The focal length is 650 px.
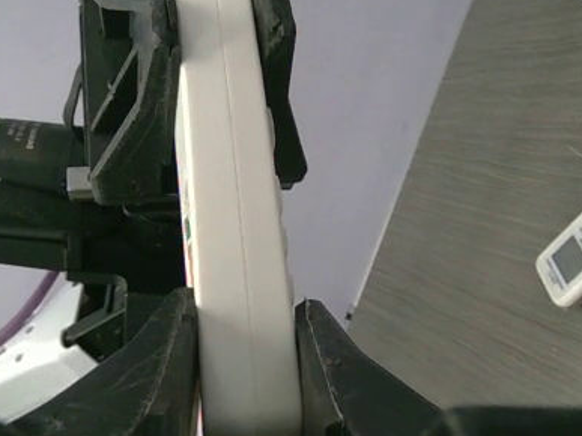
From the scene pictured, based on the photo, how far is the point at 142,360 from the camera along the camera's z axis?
10.1 cm

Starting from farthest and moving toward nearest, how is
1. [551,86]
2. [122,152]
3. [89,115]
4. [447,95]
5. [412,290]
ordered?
[447,95]
[412,290]
[551,86]
[89,115]
[122,152]

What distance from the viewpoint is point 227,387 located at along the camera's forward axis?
12.2cm

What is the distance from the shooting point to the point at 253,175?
0.461ft

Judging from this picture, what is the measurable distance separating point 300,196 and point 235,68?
633mm

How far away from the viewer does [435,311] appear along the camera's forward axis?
0.612m

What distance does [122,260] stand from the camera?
324 millimetres

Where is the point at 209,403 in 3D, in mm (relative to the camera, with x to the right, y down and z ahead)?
(-15, 35, 120)

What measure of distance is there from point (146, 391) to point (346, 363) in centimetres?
3.1

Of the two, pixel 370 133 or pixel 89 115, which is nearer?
pixel 89 115

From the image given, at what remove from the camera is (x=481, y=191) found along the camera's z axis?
1.999 ft

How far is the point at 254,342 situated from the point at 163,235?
0.192 metres

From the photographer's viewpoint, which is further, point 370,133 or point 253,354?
point 370,133

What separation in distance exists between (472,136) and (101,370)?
1.976 feet

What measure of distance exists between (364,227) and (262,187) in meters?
0.685

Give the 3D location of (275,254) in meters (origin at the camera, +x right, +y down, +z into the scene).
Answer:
(-0.003, 0.008, 0.134)

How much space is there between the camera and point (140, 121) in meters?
0.175

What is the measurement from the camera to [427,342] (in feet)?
2.002

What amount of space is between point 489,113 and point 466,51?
0.348 ft

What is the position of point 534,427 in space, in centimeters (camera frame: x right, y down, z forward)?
(1.3, 1.1, 3.4)

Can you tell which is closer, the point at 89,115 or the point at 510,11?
the point at 89,115

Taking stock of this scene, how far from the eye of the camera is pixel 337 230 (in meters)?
0.808

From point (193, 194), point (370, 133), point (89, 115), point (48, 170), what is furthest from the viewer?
point (370, 133)
